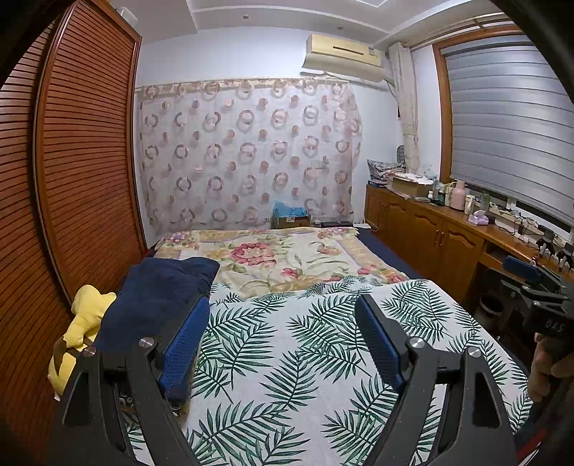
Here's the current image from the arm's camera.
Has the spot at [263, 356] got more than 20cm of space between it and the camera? yes
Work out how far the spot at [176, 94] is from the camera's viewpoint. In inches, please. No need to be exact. 62in
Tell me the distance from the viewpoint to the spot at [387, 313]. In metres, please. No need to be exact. 0.39m
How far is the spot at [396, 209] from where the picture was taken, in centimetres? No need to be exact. 179cm
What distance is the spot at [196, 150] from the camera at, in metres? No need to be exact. 1.83m
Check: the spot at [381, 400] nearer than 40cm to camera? yes
